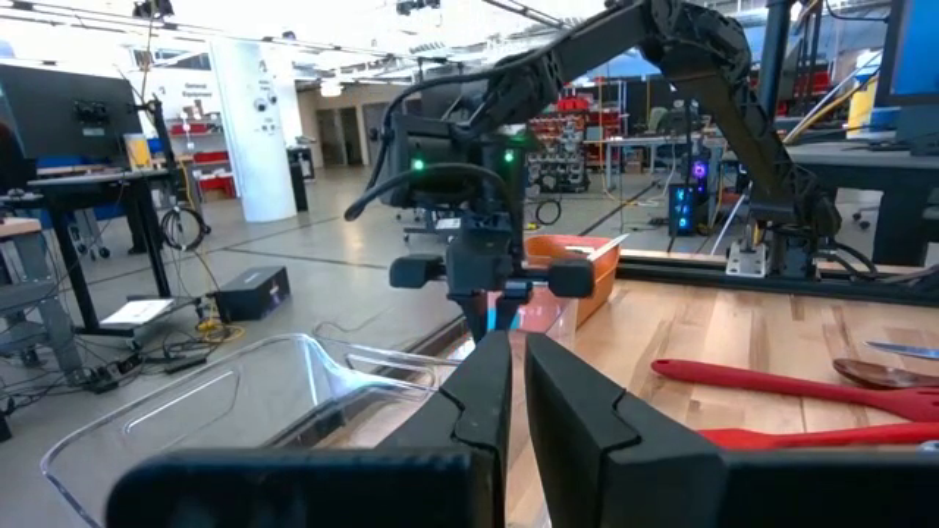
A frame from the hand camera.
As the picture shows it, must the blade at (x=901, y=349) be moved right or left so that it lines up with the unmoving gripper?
left

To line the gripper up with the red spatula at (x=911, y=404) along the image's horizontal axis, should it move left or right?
right

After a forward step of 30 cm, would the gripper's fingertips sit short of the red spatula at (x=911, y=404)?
no

